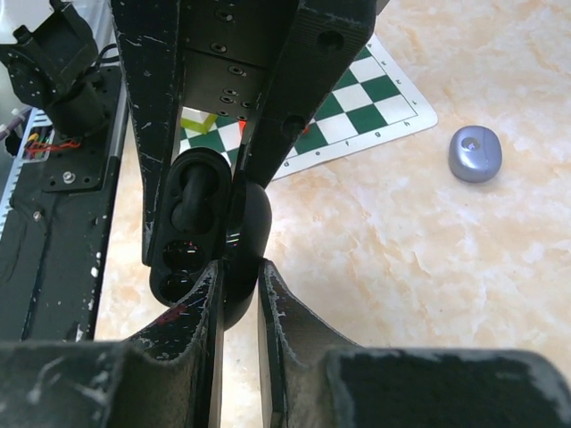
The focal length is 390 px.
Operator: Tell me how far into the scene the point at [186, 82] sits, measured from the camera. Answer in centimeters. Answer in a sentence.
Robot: Measured from the camera, the point at [186, 82] is 15.8 centimeters away.
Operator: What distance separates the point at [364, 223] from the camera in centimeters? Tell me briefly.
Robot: The depth at the point at [364, 223] is 39.6 centimeters.
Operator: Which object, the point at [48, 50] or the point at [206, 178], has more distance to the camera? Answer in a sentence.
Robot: As for the point at [48, 50] and the point at [206, 178], the farther away is the point at [48, 50].
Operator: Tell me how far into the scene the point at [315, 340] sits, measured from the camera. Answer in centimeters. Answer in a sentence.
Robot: The point at [315, 340] lies at roughly 7.7 centimeters from the camera.
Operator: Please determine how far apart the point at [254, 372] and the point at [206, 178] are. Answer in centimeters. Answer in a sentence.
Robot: distance from the point at [254, 372] to the point at [206, 178] is roughly 24.0 centimeters
